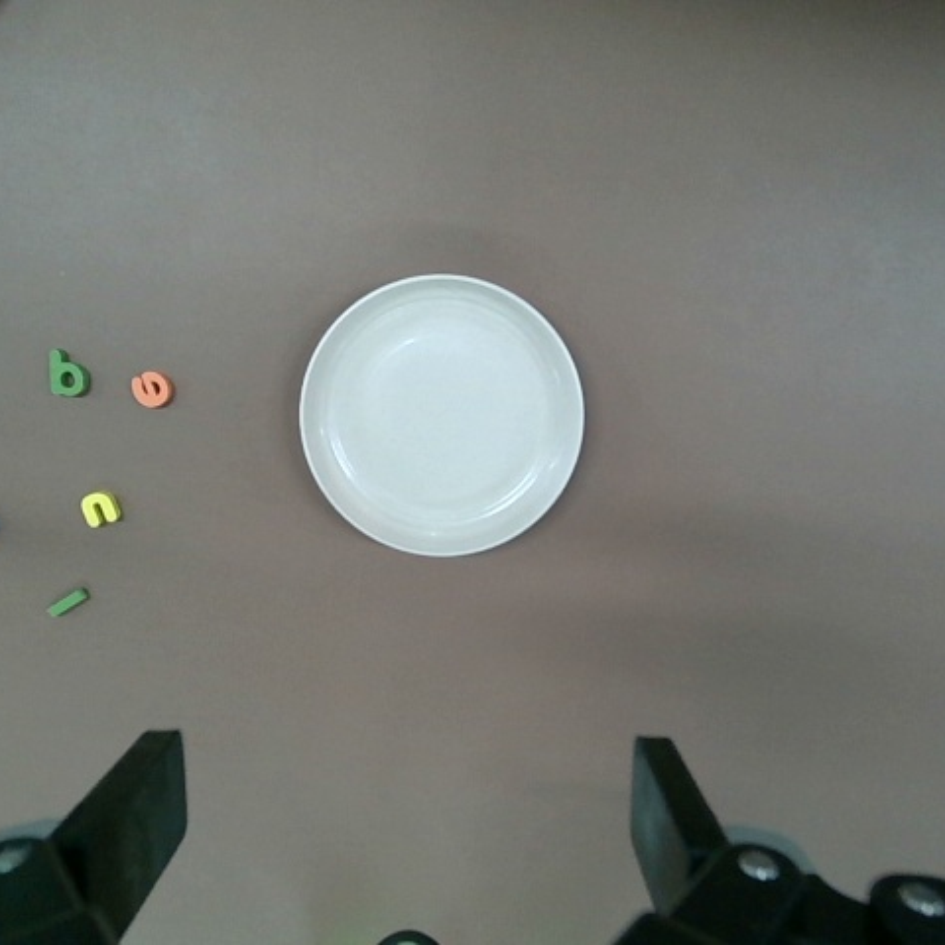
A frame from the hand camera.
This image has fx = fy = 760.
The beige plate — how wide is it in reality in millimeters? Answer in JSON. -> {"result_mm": 199}
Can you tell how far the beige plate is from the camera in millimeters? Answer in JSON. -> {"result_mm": 552}
